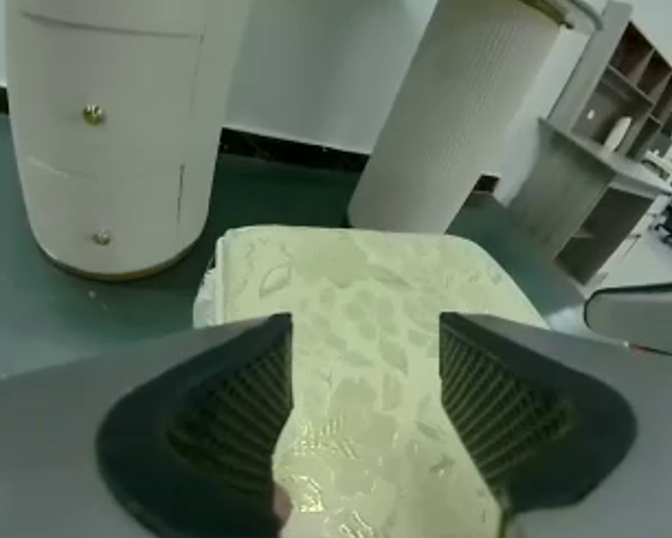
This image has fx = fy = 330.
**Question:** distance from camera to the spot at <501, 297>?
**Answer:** 27.9 cm.

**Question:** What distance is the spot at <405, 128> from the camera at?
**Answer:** 70.8 cm.

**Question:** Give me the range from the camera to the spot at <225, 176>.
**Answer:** 97.8 cm.

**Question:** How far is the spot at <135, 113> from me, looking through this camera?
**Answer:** 38.3 cm.

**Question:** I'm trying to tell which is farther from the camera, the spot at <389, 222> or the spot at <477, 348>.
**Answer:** The spot at <389, 222>.

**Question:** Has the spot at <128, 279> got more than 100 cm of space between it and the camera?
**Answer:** No.

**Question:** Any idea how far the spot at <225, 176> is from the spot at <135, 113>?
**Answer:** 60.3 cm.

